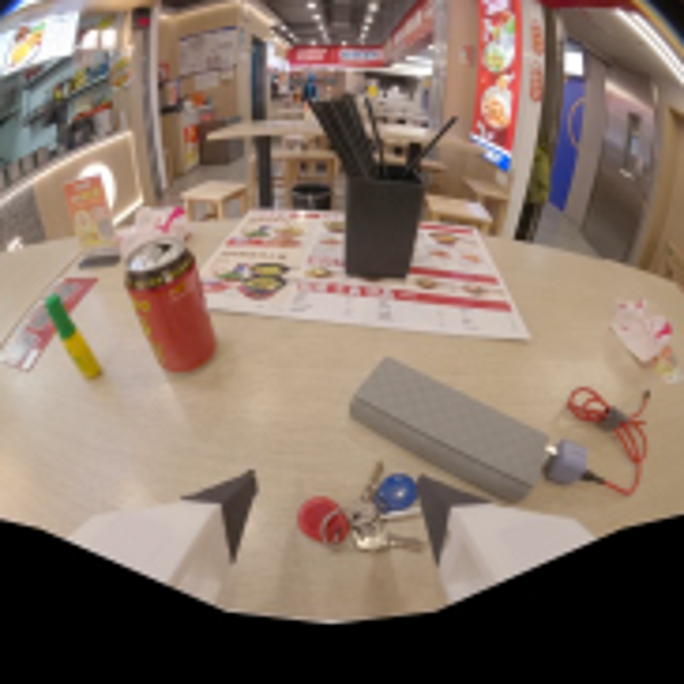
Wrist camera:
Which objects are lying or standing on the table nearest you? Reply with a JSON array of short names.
["drink can", "green and yellow tube", "black container of chopsticks", "printed menu sheet", "grey case", "plug with red cable", "keys with round tags", "small packets", "small standing sign"]

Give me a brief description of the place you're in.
You are at a light wooden table in what looks like a casual eatery, with bright signs showing food on the walls. Everyday items are spread over the tabletop, and more tables and stools stand in the background.

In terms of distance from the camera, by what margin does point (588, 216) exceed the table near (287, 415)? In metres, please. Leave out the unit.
2.422

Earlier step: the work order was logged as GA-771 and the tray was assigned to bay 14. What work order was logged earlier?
The work order logged earlier was GA-771.

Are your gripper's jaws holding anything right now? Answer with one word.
No

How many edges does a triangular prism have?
Nine edges

